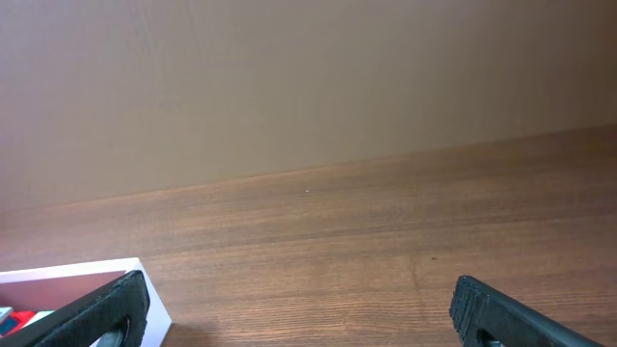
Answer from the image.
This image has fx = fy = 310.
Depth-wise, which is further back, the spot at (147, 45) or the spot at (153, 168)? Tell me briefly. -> the spot at (153, 168)
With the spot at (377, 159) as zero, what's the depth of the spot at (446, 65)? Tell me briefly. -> Something like -9.0 centimeters.
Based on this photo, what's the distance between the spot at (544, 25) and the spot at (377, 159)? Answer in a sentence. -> They're about 33.9 centimeters apart.
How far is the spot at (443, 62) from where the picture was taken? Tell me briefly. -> Looks like 52.3 centimeters.
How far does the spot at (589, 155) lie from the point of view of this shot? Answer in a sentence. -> It's roughly 48.9 centimeters from the lens.
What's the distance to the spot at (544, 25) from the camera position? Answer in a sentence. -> The camera is 49.0 centimeters from the spot at (544, 25).
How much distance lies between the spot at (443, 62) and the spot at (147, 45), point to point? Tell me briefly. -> Just about 50.6 centimeters.
